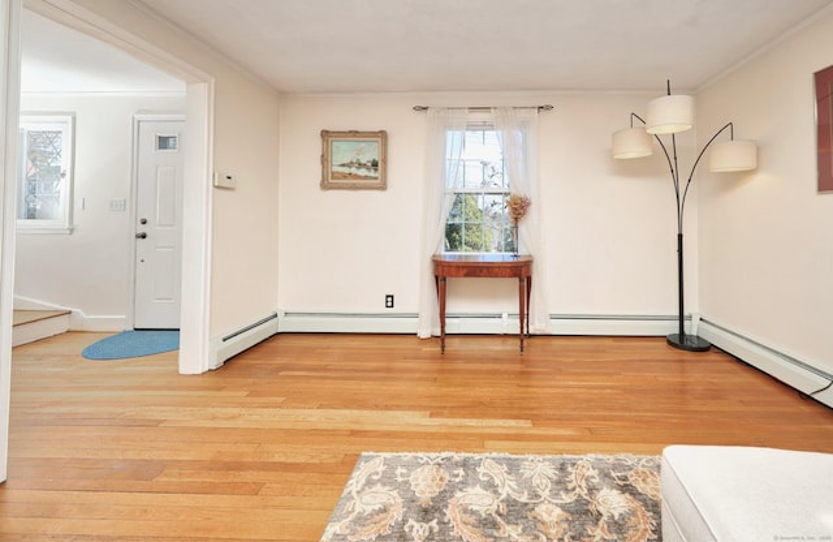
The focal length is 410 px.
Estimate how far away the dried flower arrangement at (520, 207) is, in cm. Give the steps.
Opposite edges: (516, 193), (516, 225)
Real size ~ 27.7 cm
Size in pixels = 225 - 193 = 32 px
Depth = focal length * real size / size in pixels = 410 * 27.7 / 32 = 354.9 cm
